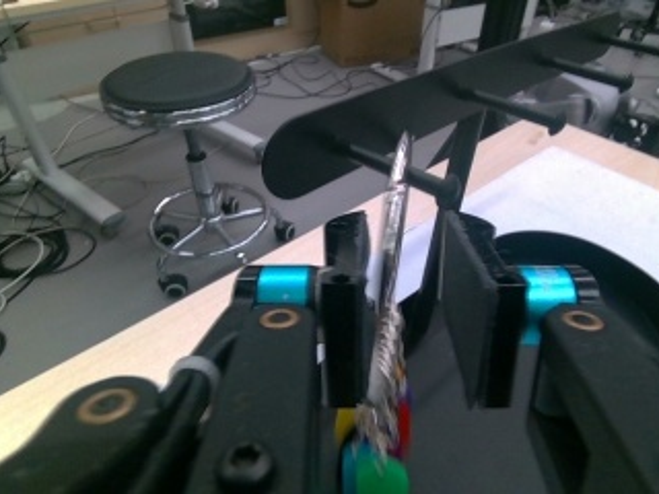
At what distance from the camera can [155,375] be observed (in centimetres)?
29.6

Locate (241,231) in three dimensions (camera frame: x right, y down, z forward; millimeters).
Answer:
(-254, -46, 1344)

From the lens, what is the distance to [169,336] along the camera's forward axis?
1.070 feet

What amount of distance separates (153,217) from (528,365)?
3.692 feet

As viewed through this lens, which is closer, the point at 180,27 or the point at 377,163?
the point at 377,163

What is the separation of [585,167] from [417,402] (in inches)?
14.10

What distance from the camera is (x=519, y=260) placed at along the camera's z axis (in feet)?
1.16

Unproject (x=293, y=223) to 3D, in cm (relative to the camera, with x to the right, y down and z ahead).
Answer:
(-11.0, -7.4, 141.8)

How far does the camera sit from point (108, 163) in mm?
1682

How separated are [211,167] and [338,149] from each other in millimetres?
1590

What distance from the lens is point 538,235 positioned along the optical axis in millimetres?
340

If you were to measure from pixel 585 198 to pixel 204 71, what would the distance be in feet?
2.73

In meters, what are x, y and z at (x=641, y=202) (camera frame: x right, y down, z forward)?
(0.314, -0.045, 0.423)

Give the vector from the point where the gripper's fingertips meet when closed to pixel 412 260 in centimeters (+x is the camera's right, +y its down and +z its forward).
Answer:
(5.0, 0.4, 25.1)

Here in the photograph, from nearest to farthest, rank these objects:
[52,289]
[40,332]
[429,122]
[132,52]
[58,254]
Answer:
[429,122] → [40,332] → [52,289] → [58,254] → [132,52]

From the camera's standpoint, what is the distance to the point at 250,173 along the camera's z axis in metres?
1.62

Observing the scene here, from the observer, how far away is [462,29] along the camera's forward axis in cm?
197.3

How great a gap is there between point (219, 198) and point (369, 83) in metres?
1.25

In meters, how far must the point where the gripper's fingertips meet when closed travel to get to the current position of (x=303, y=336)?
0.05

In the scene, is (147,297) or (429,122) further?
(147,297)

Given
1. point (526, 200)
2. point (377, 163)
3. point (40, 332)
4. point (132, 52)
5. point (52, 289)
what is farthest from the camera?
point (132, 52)

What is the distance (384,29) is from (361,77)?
280 millimetres

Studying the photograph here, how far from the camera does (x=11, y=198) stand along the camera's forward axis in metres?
1.51

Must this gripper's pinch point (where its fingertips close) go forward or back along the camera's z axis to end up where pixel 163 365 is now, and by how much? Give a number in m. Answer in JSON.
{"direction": "forward", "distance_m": 0.191}

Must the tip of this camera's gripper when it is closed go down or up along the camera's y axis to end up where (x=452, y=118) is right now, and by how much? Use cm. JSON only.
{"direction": "up", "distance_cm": 5.8}

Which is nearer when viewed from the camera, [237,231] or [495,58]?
[495,58]

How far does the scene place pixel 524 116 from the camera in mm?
152
